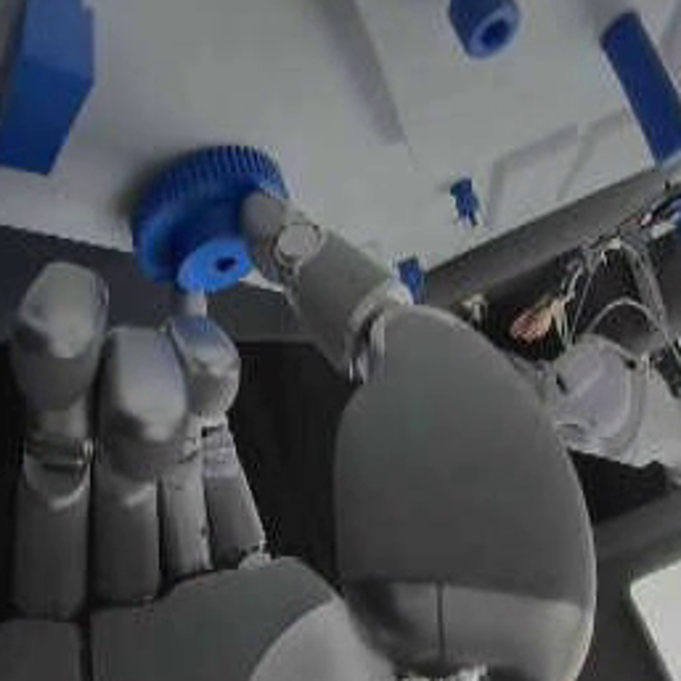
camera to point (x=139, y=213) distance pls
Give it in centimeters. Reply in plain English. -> The image puts point (x=139, y=213) at a depth of 10.6 centimetres.
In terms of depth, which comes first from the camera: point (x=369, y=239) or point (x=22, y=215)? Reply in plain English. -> Of point (x=369, y=239) and point (x=22, y=215), the camera is closer to point (x=22, y=215).
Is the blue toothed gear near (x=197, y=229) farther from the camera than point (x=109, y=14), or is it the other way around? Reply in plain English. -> Of the pair the blue toothed gear near (x=197, y=229) and point (x=109, y=14), the one farther out is the blue toothed gear near (x=197, y=229).
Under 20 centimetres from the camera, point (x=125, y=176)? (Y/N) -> Y.
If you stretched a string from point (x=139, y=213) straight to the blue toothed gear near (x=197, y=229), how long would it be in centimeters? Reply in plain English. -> distance from point (x=139, y=213) to the blue toothed gear near (x=197, y=229) is roughly 2.2 centimetres
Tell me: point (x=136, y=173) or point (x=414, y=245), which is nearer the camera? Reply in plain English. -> In the depth comparison of point (x=136, y=173) and point (x=414, y=245), the closer one is point (x=136, y=173).
